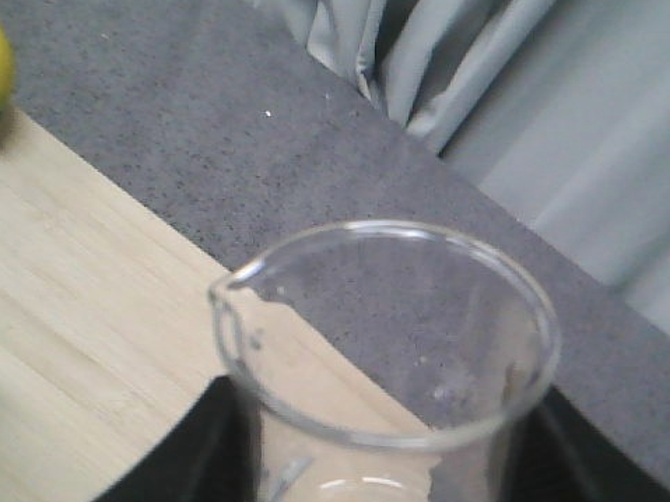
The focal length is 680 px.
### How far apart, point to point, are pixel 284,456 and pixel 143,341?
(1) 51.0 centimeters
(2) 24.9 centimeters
2

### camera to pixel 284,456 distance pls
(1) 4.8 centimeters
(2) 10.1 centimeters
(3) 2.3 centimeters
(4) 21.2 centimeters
2

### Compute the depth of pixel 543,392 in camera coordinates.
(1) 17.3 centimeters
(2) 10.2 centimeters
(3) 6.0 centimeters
2

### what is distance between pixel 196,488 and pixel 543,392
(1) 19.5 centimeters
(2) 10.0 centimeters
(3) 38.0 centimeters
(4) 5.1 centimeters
4

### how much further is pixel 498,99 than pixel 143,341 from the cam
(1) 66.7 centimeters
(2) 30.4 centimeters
2

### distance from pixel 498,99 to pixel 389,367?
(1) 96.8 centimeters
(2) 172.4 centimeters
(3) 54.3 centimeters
3

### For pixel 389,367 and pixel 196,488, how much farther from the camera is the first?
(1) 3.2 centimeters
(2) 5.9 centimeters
2

